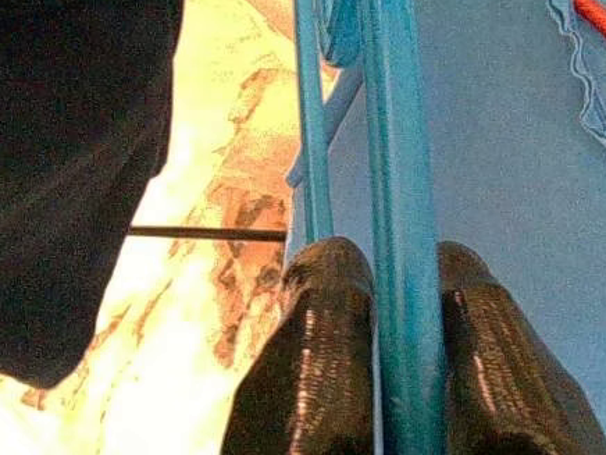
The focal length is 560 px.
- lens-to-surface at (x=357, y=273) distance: 8.1 cm
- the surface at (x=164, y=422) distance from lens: 76.1 cm
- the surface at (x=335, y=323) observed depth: 7.0 cm
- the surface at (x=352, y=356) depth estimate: 6.6 cm
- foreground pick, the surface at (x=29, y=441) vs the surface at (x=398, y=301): the surface at (x=398, y=301)
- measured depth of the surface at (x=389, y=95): 8.3 cm
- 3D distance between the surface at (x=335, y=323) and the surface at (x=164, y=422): 75.9 cm
